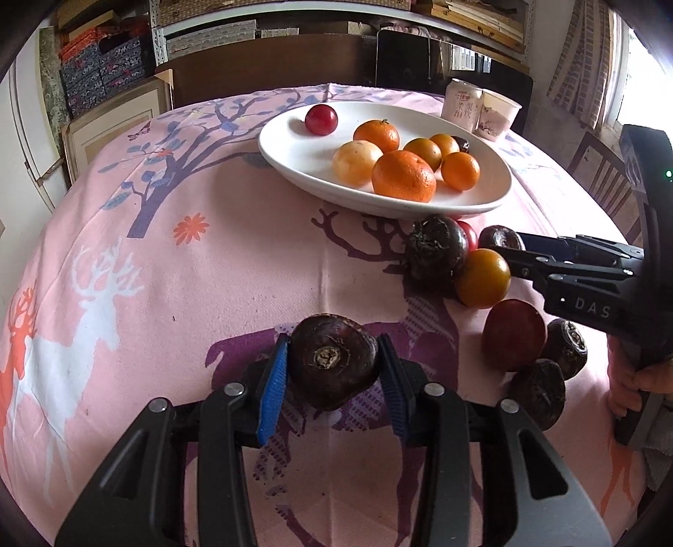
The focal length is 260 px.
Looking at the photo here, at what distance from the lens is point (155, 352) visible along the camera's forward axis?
0.396 feet

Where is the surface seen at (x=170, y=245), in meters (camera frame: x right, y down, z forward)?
(-0.124, -0.025, 0.169)

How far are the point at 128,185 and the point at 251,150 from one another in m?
0.160

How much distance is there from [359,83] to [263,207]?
1.052 m

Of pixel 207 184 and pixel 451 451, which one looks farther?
pixel 207 184

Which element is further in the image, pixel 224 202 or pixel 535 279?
pixel 224 202

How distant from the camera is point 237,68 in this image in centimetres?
73.7

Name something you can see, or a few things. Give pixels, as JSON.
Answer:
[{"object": "dark water chestnut", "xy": [332, 362]}]

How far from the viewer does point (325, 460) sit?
0.314 ft

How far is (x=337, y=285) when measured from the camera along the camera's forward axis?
0.154 metres

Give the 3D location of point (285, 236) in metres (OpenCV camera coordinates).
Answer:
(-0.033, -0.028, 0.176)

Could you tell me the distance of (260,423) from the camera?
0.065m

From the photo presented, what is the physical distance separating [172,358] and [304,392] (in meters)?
0.081

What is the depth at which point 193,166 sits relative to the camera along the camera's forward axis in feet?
0.781

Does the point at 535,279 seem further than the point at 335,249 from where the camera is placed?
No

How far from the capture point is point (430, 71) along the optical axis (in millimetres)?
1753

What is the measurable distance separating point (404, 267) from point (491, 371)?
0.086 m

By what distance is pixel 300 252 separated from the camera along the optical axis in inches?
6.60
